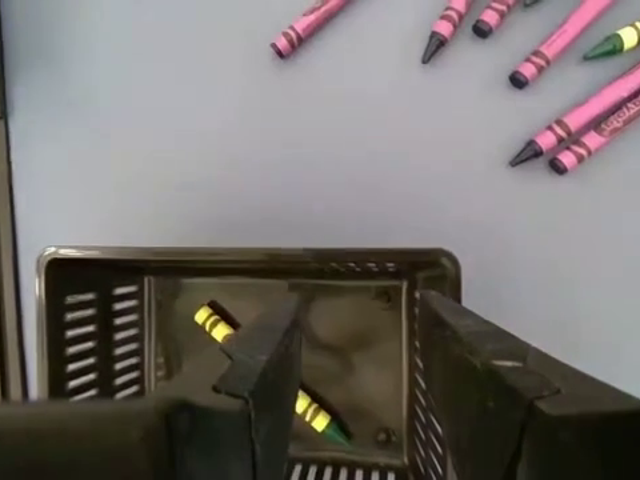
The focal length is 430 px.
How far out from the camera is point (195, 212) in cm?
21.2

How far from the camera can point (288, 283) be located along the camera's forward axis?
0.20 metres

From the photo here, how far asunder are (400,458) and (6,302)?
0.720 feet

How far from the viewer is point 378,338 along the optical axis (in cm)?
19.5

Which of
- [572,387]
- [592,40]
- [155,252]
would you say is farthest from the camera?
[592,40]

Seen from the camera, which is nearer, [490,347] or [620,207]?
[490,347]

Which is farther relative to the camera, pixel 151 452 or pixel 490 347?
pixel 490 347

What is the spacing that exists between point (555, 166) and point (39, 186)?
0.821ft

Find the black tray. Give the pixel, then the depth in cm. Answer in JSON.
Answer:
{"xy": [98, 327], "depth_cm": 18.9}

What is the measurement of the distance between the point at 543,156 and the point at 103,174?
20.8 cm

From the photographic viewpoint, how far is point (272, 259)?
0.491 feet

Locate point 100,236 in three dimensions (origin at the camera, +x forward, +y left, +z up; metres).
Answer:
(0.222, 0.112, 0.002)

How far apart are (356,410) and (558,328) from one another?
0.308 ft

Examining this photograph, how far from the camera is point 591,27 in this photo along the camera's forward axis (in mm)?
177

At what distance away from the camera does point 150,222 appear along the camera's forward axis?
217 millimetres

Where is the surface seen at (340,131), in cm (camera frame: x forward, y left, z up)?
(19.8, -0.9, 4.9)

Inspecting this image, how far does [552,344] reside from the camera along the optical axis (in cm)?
18.3

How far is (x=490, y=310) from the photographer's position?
0.616ft
